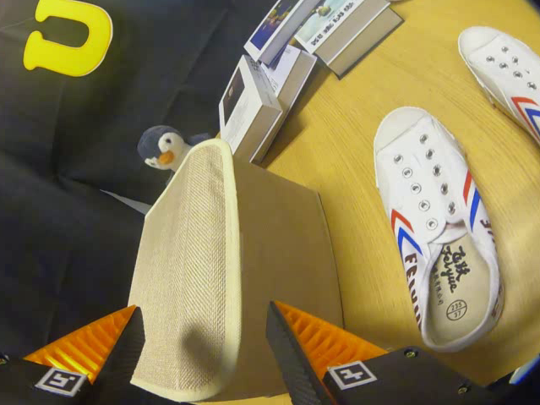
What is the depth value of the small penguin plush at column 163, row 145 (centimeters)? It's 52.6 centimeters away.
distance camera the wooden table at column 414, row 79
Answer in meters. 0.278 meters from the camera.
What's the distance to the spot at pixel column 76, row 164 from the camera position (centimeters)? Around 93.9 centimeters.
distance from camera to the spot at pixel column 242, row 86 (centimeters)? Estimated at 50.9 centimeters.
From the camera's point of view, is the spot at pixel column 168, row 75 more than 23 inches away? yes
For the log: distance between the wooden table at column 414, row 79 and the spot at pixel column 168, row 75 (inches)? 28.8 inches or so.
